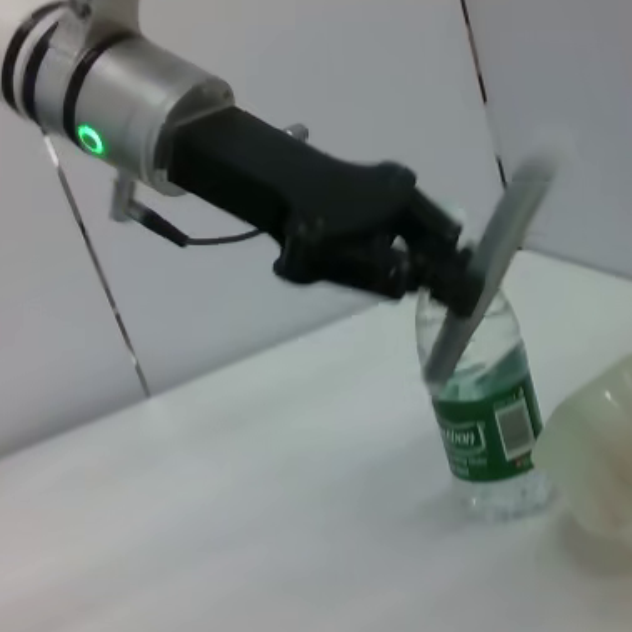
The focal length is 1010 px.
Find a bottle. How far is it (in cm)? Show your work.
Location: (489, 416)
Endpoints: (436, 421), (534, 398)
Apparent size = √((534 - 436)² + (421 - 398)²) = 101 px
Actual size ≈ 5.7 cm
Depth = focal length × actual size / apparent size = 1010 × 5.7 / 101 = 57.0 cm
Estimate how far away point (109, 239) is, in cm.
89.3
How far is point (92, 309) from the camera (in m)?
0.901
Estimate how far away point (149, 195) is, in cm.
89.5
